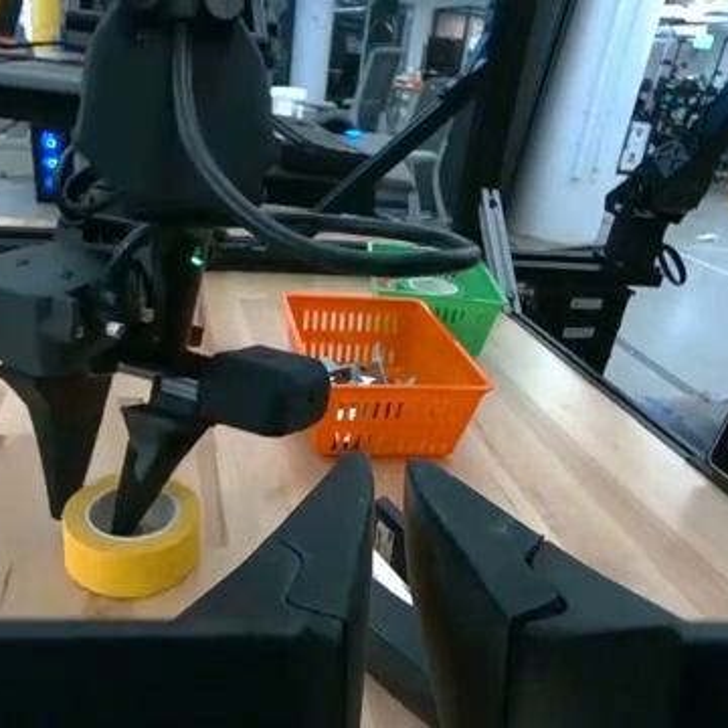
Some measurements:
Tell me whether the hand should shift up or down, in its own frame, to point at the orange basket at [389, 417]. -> Down.
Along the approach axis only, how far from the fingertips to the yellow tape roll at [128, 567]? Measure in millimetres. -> 138 mm.
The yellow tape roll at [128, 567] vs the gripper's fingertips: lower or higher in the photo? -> Lower.
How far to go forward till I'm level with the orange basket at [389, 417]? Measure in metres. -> 0.261 m.
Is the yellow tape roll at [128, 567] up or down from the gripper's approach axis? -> Down.
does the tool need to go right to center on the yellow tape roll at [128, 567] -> No.
